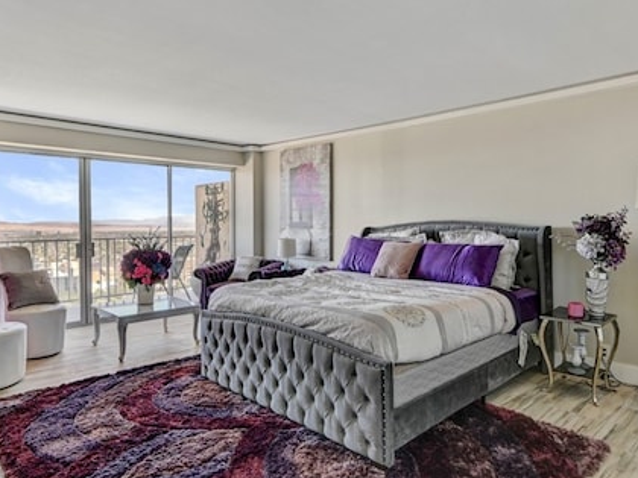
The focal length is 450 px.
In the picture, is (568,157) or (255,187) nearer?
(568,157)

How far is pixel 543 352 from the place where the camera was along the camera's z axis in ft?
11.8

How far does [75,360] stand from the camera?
459 centimetres

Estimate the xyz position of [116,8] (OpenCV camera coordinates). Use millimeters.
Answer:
(-1085, -1247, 2460)

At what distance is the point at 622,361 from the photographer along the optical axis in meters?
3.61

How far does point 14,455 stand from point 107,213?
12.9 feet

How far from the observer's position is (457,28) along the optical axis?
8.57 ft

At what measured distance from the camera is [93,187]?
6.03 metres

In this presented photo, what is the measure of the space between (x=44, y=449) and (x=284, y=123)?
3.85m

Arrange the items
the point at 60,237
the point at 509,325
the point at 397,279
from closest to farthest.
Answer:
the point at 509,325, the point at 397,279, the point at 60,237

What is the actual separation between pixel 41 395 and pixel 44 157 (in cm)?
322

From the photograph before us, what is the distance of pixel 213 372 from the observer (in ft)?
12.4

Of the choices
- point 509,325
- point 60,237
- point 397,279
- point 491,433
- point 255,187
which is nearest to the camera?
point 491,433

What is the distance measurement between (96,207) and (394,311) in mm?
4806

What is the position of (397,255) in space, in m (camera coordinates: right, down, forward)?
(0.77, 0.16, 4.31)

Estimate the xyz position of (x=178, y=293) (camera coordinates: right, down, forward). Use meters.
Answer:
(-2.13, 0.83, 7.12)

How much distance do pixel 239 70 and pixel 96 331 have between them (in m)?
3.29

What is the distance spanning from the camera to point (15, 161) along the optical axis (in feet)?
18.0

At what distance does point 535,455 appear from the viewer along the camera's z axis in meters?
2.51

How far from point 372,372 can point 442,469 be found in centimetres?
64

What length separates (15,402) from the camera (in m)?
3.52

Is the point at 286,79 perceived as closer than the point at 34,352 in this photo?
Yes

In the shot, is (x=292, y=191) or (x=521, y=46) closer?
(x=521, y=46)
